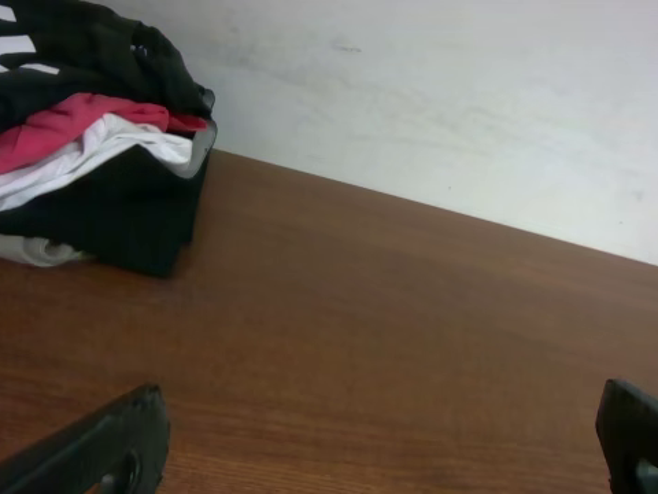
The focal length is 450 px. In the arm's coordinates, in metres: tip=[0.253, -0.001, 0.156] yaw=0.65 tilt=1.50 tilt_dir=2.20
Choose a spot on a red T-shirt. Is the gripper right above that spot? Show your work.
Red T-shirt: at (47, 129)
Going straight down, the gripper lands: below the picture
Gap right in the picture ≈ -0.234 m
Gap up in the picture ≈ 0.253 m
Picture right, in the arm's axes = (cos(yaw), sin(yaw)) = (cos(0.65), sin(0.65)) = (0.796, 0.605)
Picture up, in the arm's axes = (-sin(yaw), cos(yaw)) = (-0.605, 0.796)
Move = gap right × picture right + gap up × picture up = -0.234 × (0.796, 0.605) + 0.253 × (-0.605, 0.796) = (-0.339, 0.060) m
Target = tip + move = (0.253, -0.001) + (-0.339, 0.060) = (-0.086, 0.059) m
Length of the move = √((-0.339)² + 0.060²) = 0.344 m
Lined up (within 0.02 m)? 0.344 ≥ 0.02, so no
